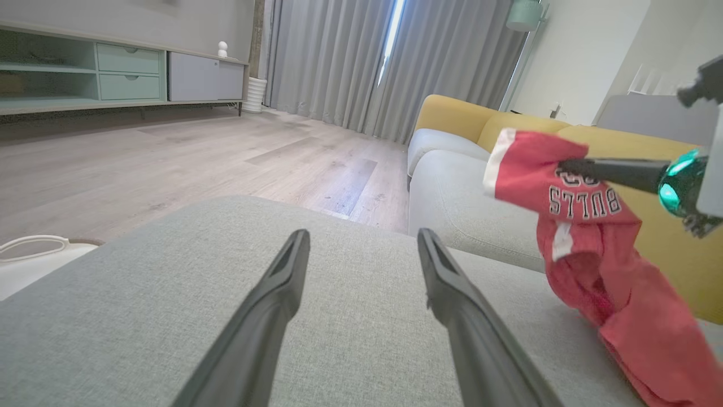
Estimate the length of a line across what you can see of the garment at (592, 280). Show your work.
Actual size ≈ 8.6 cm
Opposite edges: (562, 301), (638, 251)
Size in pixels = √((638 − 562)² + (301 − 251)²) = 91 px
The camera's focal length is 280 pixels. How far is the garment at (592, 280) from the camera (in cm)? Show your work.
Distance from the camera = focal length × actual size / size in pixels = 280 × 8.6 / 91 = 26.5 cm
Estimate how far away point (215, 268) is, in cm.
27.4
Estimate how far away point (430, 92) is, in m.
3.317
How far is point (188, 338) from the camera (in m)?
0.201
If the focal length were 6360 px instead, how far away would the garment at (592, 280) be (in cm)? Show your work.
Distance from the camera = focal length × actual size / size in pixels = 6360 × 8.6 / 91 = 601.1 cm
